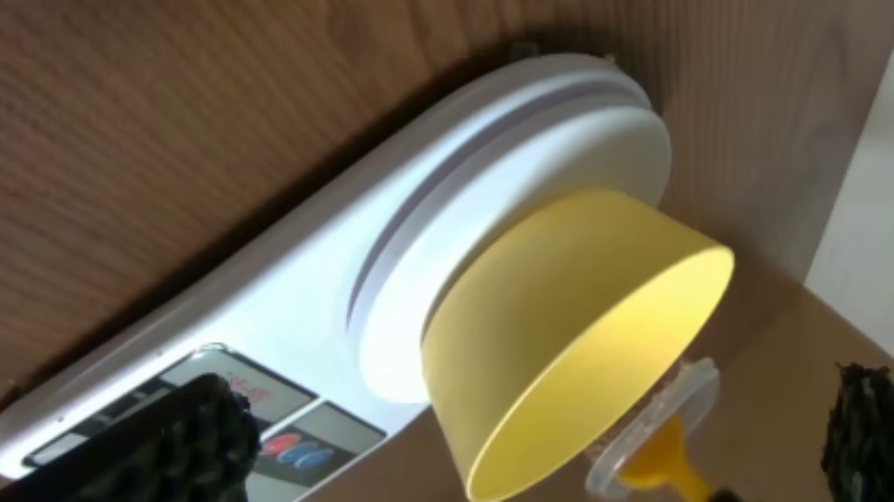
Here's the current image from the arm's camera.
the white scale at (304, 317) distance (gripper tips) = 12.7 centimeters.
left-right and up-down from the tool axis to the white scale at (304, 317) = Left 6.9 centimeters, down 5.5 centimeters.
